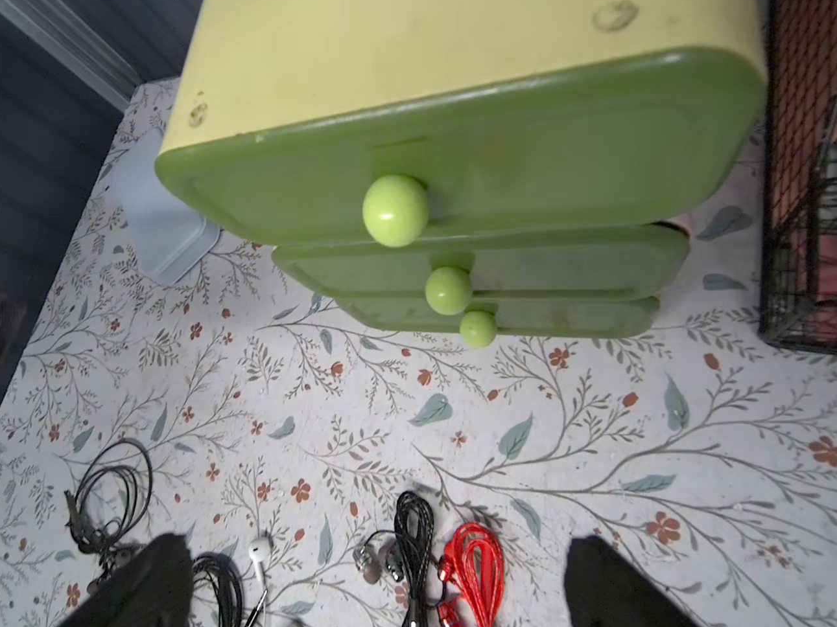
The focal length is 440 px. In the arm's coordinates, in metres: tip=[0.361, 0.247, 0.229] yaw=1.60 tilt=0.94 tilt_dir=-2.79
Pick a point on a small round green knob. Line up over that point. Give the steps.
Small round green knob: pixel (395, 205)
Where the gripper would land: (521, 530)
Gap right in the picture ≈ -0.002 m
Gap up in the picture ≈ 0.097 m
Picture right, in the arm's axes = (cos(yaw), sin(yaw)) = (cos(1.60), sin(1.60)) = (-0.029, 1.000)
Picture up, in the arm's axes = (-sin(yaw), cos(yaw)) = (-1.000, -0.029)
Move = gap right · picture right + gap up · picture up = -0.002 · (-0.029, 1.000) + 0.097 · (-1.000, -0.029) = (-0.097, -0.005) m
New position = tip + move = (0.361, 0.247) + (-0.097, -0.005) = (0.264, 0.242) m
Distance to move = √((-0.097)² + (-0.005)²) = 0.097 m
Lined up before moving (within 0.02 m)? 0.097 ≥ 0.02, so no
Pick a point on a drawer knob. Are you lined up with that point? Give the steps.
Drawer knob: pixel (450, 280)
Where the gripper would land: (521, 530)
Gap right in the picture ≈ -0.004 m
Gap up in the picture ≈ 0.106 m
Picture right, in the arm's axes = (cos(yaw), sin(yaw)) = (cos(1.60), sin(1.60)) = (-0.029, 1.000)
Picture up, in the arm's axes = (-sin(yaw), cos(yaw)) = (-1.000, -0.029)
Move = gap right · picture right + gap up · picture up = -0.004 · (-0.029, 1.000) + 0.106 · (-1.000, -0.029) = (-0.106, -0.007) m
New position = tip + move = (0.361, 0.247) + (-0.106, -0.007) = (0.255, 0.240) m
Distance to move = √((-0.106)² + (-0.007)²) = 0.106 m
Lined up (within 0.02 m)? 0.106 ≥ 0.02, so no
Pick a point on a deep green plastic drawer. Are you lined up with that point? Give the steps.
Deep green plastic drawer: pixel (615, 261)
Where the gripper would land: (521, 530)
Gap right in the picture ≈ 0.067 m
Gap up in the picture ≈ 0.098 m
Picture right, in the arm's axes = (cos(yaw), sin(yaw)) = (cos(1.60), sin(1.60)) = (-0.029, 1.000)
Picture up, in the arm's axes = (-sin(yaw), cos(yaw)) = (-1.000, -0.029)
Move = gap right · picture right + gap up · picture up = 0.067 · (-0.029, 1.000) + 0.098 · (-1.000, -0.029) = (-0.100, 0.064) m
New position = tip + move = (0.361, 0.247) + (-0.100, 0.064) = (0.261, 0.311) m
Distance to move = √((-0.100)² + 0.064²) = 0.119 m
Lined up (within 0.02 m)? 0.119 ≥ 0.02, so no
